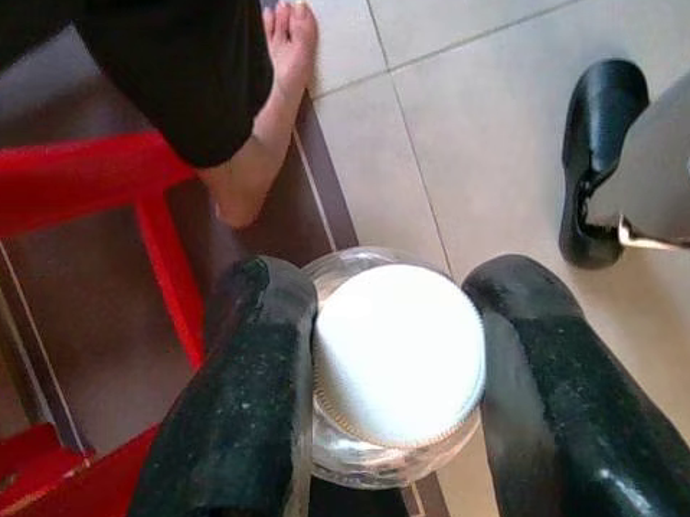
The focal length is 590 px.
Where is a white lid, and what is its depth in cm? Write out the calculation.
Position in the image: (399, 339)
Edge pixels: (399, 265), (399, 447)
Apparent size = 447 - 265 = 182 px
Actual size ≈ 2.7 cm
Distance = focal length × actual size / apparent size = 590 × 2.7 / 182 = 8.8 cm
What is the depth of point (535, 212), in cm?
62.4
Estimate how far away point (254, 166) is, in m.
0.595
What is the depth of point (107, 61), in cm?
31.0
